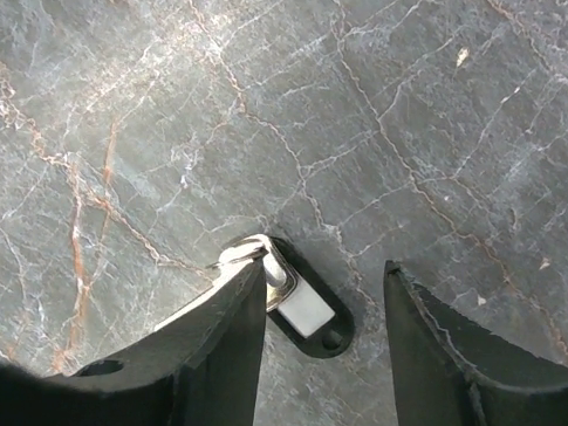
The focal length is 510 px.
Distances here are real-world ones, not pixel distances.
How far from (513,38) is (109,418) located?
0.15m

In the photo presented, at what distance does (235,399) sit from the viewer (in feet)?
0.32

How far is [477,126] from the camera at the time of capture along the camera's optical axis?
0.16 m

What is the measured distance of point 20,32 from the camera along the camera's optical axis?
0.17 m

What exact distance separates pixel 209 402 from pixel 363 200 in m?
0.10

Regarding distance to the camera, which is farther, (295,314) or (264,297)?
(295,314)

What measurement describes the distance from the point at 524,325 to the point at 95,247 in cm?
14.6

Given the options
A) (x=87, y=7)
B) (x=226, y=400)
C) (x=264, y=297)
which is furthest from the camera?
(x=87, y=7)

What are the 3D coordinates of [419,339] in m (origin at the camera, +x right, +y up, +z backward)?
(0.024, -0.022, -0.087)

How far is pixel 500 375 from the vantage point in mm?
67

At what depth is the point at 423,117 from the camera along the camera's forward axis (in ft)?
0.52

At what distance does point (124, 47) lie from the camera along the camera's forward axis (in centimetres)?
16.5

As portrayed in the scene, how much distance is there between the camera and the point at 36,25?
16.7 cm

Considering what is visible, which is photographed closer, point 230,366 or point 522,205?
point 230,366

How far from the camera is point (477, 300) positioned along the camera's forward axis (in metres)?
0.16

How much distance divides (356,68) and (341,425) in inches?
4.76

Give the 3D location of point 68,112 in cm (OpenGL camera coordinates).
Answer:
(-6.9, 3.2, -17.0)

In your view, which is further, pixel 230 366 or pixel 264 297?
pixel 264 297

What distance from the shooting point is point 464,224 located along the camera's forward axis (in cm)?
16.1

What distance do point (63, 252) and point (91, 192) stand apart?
23mm

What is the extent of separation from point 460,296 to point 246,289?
0.269ft

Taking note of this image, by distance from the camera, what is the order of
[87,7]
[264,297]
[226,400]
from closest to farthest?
1. [226,400]
2. [264,297]
3. [87,7]

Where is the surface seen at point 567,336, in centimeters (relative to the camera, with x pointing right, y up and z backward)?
(9.6, -4.2, -16.2)
